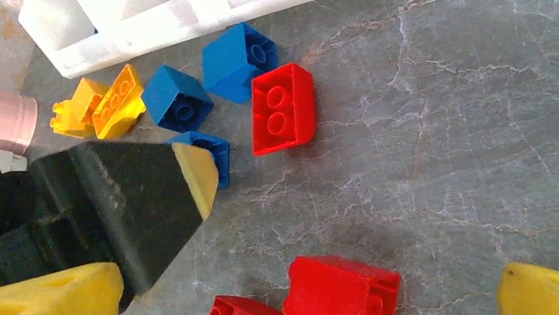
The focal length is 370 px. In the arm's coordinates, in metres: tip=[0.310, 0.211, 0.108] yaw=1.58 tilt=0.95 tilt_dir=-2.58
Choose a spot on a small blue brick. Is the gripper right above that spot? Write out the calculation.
Small blue brick: pixel (176, 101)
Going straight down, the gripper lands at: (433, 272)
Offset right in the picture ≈ -0.162 m
Offset up in the picture ≈ 0.113 m
Picture right, in the arm's axes = (cos(yaw), sin(yaw)) = (cos(1.58), sin(1.58)) = (-0.009, 1.000)
Picture up, in the arm's axes = (-sin(yaw), cos(yaw)) = (-1.000, -0.009)
Move = offset right × picture right + offset up × picture up = -0.162 × (-0.009, 1.000) + 0.113 × (-1.000, -0.009) = (-0.112, -0.163) m
New position = tip + move = (0.310, 0.211) + (-0.112, -0.163) = (0.198, 0.048) m
Distance to move = √((-0.112)² + (-0.163)²) = 0.198 m
Lined up (within 0.02 m)? 0.198 ≥ 0.02, so no
